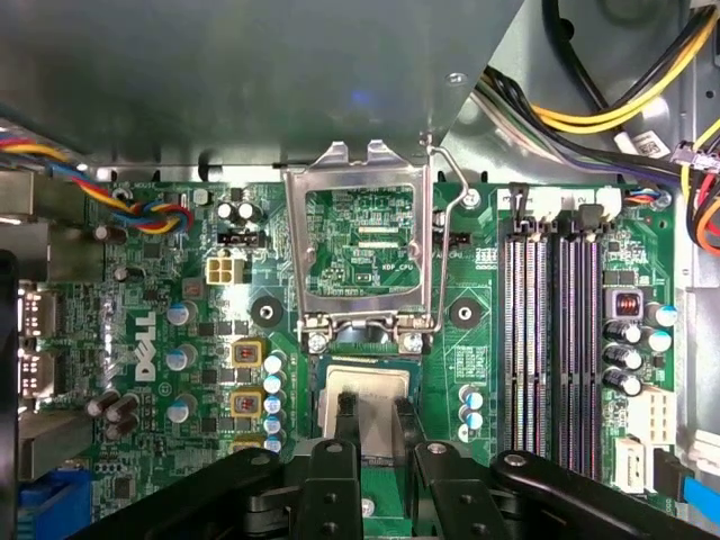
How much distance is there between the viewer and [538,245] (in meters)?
0.164

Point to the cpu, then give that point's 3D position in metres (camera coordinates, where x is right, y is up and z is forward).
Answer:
(369, 389), at (0.004, -0.040, 0.159)

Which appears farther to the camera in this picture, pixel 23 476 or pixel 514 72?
pixel 514 72

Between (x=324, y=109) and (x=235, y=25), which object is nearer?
(x=235, y=25)

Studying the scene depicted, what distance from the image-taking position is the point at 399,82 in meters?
0.105

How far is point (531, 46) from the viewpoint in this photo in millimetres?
181

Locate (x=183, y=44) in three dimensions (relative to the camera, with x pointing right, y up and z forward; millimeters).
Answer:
(-35, 47, 88)

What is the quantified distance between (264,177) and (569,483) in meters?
0.146

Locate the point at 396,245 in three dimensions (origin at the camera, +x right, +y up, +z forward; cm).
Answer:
(1.5, 1.2, 17.1)

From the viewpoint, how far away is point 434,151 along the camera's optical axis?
0.483 feet

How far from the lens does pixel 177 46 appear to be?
8.9 centimetres

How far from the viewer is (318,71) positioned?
0.327 feet

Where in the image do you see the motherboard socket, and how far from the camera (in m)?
(316, 377), 0.167 m

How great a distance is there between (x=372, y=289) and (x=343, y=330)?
1.9 centimetres

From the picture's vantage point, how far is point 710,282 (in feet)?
0.574

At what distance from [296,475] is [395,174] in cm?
9.4

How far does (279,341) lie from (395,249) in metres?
0.057

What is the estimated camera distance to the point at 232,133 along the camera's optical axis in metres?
0.141

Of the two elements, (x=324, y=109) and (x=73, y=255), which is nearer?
(x=324, y=109)
